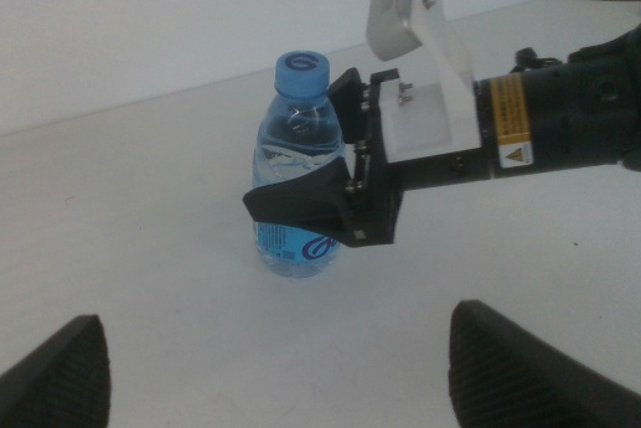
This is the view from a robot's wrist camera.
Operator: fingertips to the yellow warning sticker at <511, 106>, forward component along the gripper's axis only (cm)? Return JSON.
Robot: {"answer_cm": 18.6}
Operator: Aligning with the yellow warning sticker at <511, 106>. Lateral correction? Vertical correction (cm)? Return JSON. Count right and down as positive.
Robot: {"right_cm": 12.1, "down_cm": -1.6}
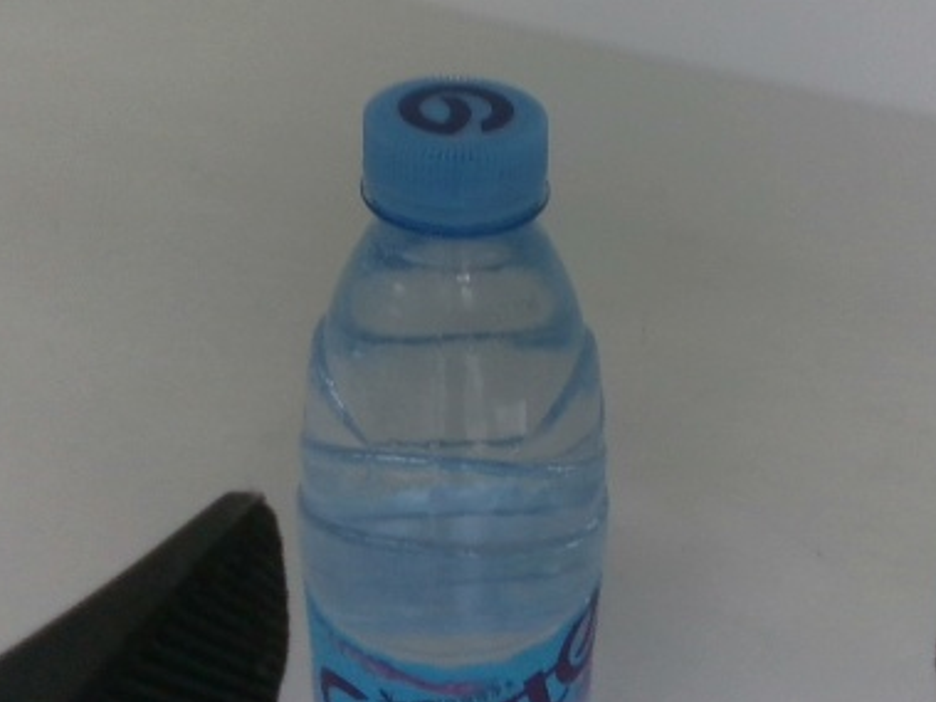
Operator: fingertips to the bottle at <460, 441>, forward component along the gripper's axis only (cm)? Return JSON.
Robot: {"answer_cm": 7.1}
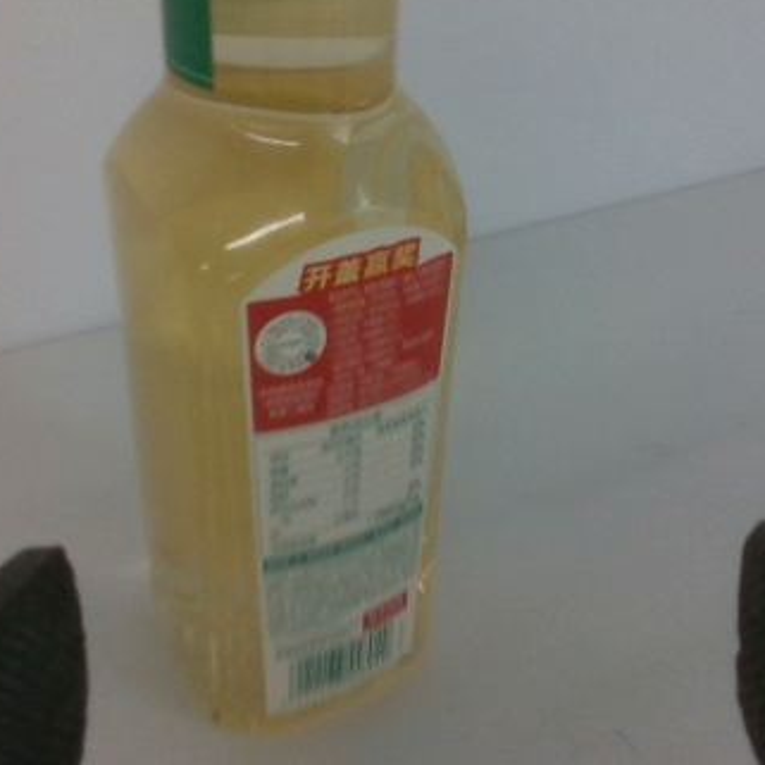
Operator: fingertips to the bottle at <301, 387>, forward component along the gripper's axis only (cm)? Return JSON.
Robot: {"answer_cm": 7.7}
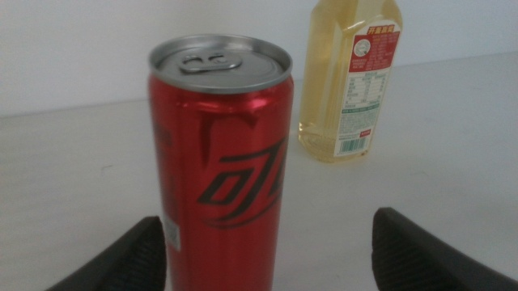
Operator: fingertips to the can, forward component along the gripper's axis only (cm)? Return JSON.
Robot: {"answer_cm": 3.0}
